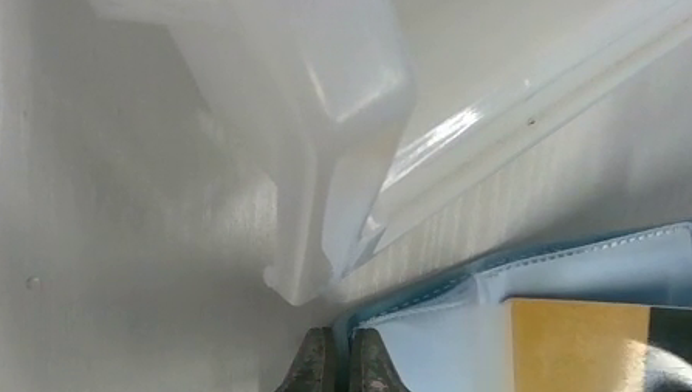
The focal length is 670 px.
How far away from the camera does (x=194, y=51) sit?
0.122m

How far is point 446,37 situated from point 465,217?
0.043 meters

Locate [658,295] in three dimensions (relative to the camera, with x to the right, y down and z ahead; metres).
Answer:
(0.080, 0.025, 0.167)

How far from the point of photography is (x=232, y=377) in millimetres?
142

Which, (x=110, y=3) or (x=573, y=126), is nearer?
(x=110, y=3)

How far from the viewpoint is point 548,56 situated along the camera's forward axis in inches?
5.27

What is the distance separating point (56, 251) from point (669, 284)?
0.143 meters

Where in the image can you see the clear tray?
[307,41]

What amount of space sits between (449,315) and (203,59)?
0.270ft

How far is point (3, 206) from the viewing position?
11.4 cm

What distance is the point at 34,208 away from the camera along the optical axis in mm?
117

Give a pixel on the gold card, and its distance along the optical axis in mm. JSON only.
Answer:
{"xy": [593, 381], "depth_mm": 164}

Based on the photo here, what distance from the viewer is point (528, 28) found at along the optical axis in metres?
0.139

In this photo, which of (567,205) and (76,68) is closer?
(76,68)

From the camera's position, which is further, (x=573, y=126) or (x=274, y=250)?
(x=573, y=126)

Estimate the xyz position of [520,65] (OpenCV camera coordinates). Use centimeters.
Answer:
(3.4, -2.5, 13.3)

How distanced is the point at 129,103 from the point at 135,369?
52 millimetres

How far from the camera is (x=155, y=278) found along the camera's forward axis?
12.9 cm

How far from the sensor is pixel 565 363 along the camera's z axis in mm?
165
